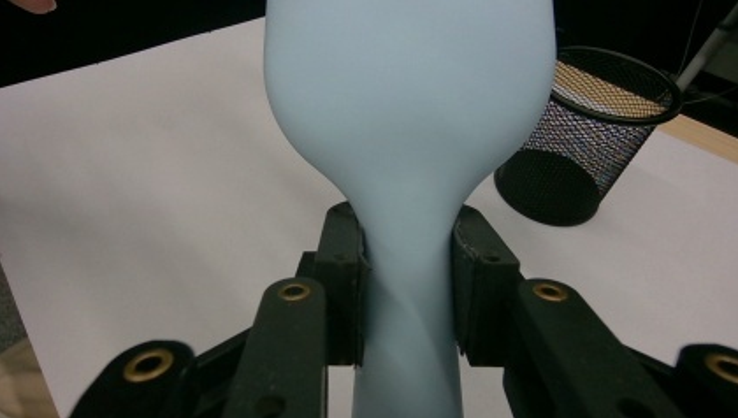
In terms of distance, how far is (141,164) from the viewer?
0.303m

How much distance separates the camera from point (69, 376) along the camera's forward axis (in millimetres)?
197

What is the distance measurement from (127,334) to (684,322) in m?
0.334

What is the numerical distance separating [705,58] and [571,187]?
1.493m

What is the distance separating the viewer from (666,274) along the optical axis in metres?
0.261

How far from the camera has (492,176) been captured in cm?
31.7

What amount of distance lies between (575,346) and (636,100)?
26.1cm

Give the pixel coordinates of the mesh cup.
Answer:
(586,130)

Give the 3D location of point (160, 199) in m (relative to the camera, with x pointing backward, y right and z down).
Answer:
(-0.280, -0.153, -0.007)

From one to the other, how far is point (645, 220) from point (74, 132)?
18.59 inches

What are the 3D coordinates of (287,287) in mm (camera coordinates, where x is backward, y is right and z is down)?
(-71, -15, 14)

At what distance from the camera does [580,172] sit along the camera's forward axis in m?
0.247

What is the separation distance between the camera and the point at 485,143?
0.072 meters

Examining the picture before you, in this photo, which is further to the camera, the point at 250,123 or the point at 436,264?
the point at 250,123

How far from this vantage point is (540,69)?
7.0cm

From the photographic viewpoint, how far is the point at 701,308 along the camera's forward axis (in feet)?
0.804

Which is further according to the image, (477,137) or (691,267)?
(691,267)

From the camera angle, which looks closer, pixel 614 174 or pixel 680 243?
pixel 614 174
